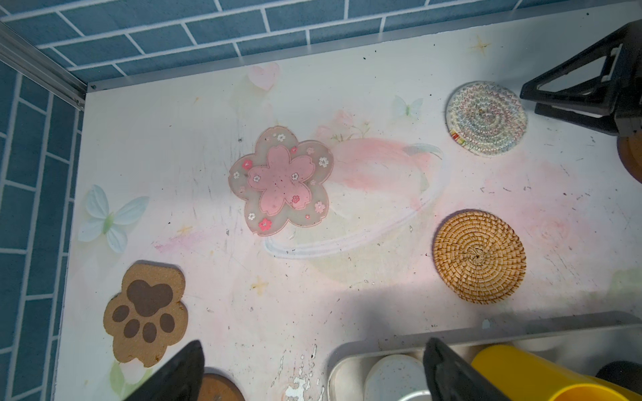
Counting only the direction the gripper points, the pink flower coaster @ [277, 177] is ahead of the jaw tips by 0.25 m.
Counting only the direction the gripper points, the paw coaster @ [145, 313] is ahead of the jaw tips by 0.15 m.
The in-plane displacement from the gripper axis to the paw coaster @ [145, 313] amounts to 0.23 m left and 0.17 m down.
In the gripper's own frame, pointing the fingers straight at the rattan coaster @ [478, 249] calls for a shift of 0.21 m right and 0.08 m down.
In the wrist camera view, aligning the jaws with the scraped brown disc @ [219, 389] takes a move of 0.12 m left and 0.22 m down.
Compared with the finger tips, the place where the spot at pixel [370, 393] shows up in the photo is lower.
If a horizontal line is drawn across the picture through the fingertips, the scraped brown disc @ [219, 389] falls below it.
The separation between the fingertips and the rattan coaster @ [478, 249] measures 0.28 m.
